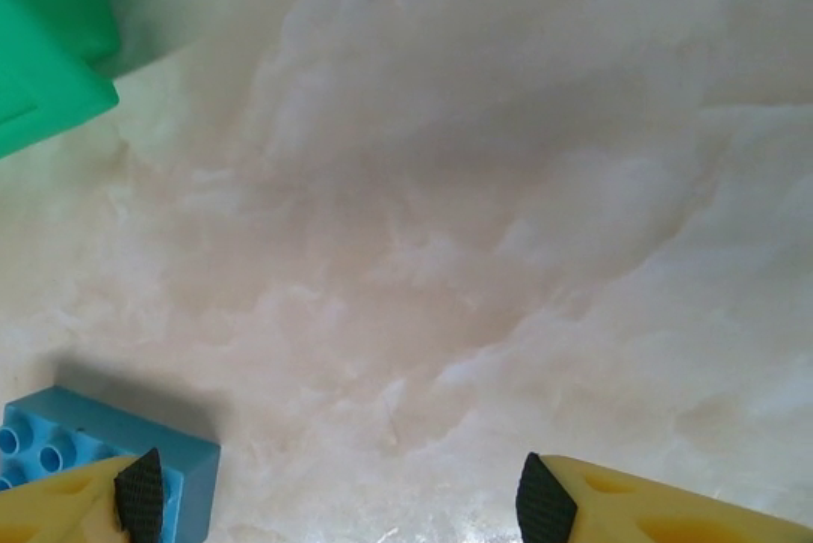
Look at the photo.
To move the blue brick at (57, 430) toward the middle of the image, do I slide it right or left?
Right

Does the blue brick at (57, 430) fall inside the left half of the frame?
Yes

